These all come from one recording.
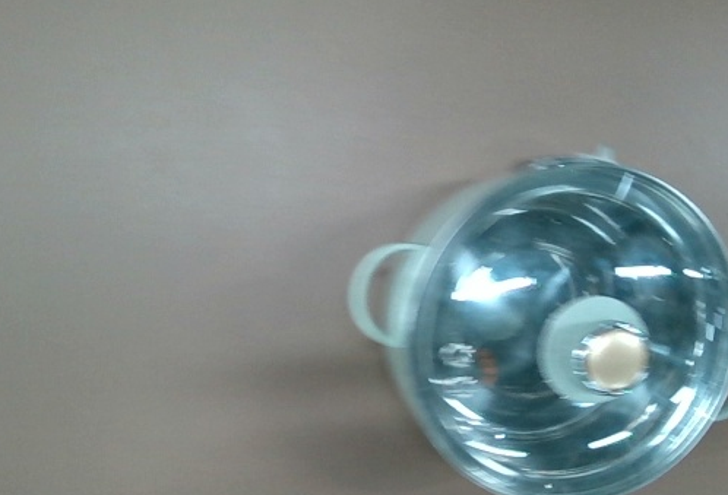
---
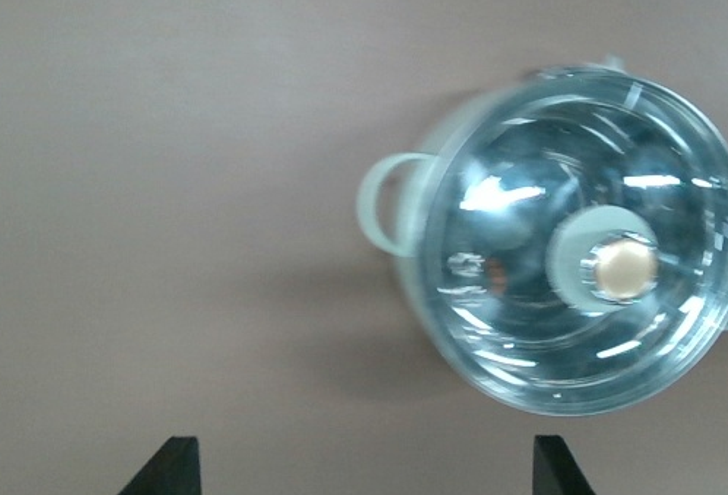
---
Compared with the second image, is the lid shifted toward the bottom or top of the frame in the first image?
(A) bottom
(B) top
(A) bottom

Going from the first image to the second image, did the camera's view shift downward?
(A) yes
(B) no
(A) yes

